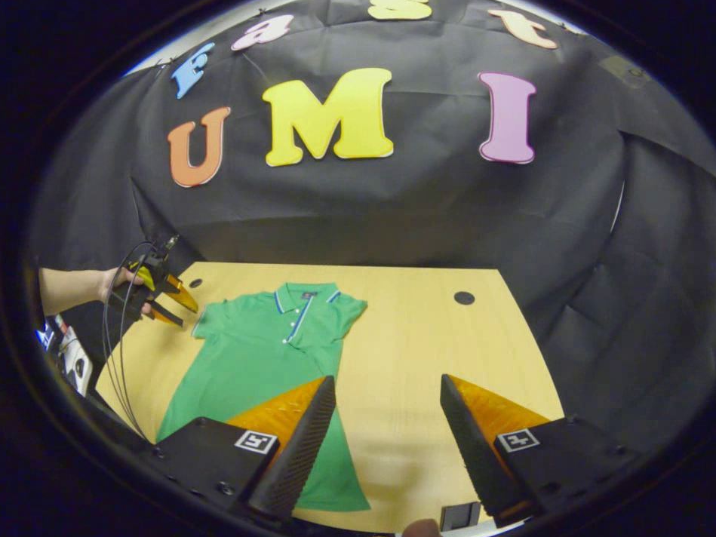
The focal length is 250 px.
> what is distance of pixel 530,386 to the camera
11.5 inches
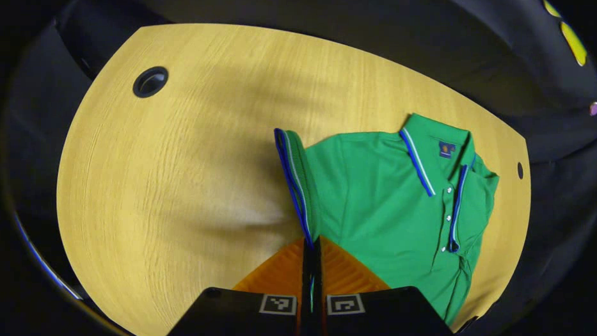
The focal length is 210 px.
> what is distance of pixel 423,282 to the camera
7.6 inches
